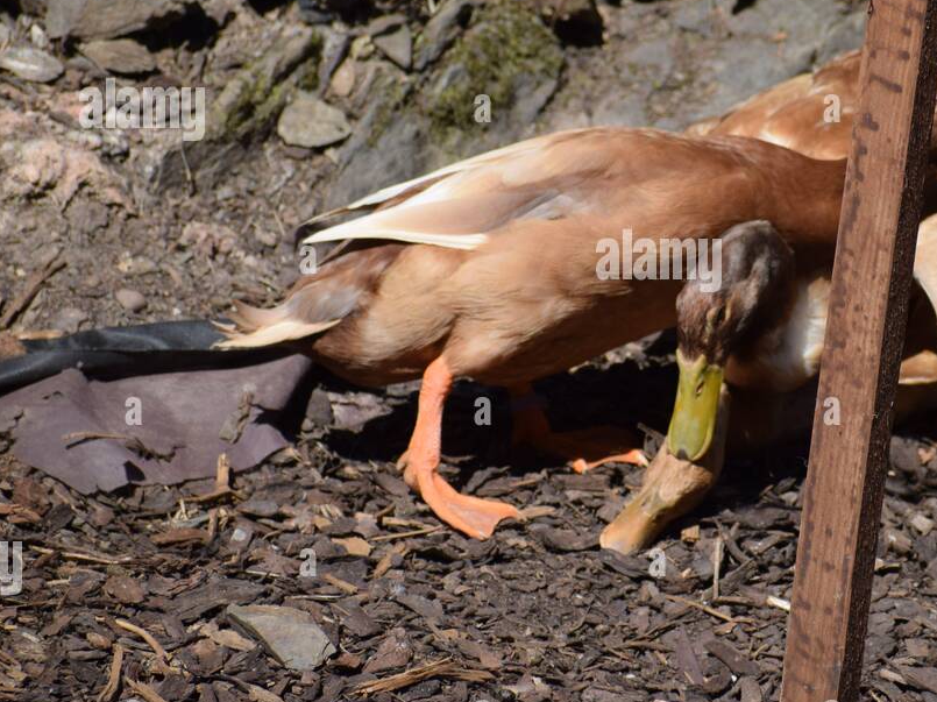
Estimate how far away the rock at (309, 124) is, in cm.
582.8
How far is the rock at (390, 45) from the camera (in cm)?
594.5
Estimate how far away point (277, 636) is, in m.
3.639
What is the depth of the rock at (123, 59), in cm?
573.2
